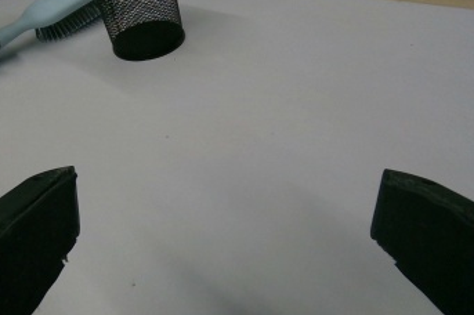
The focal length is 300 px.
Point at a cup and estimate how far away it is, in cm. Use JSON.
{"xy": [140, 20], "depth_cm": 29.3}
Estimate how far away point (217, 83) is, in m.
0.268
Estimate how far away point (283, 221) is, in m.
0.167
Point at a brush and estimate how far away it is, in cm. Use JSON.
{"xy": [22, 25], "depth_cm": 36.4}
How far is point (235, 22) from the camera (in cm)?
34.3
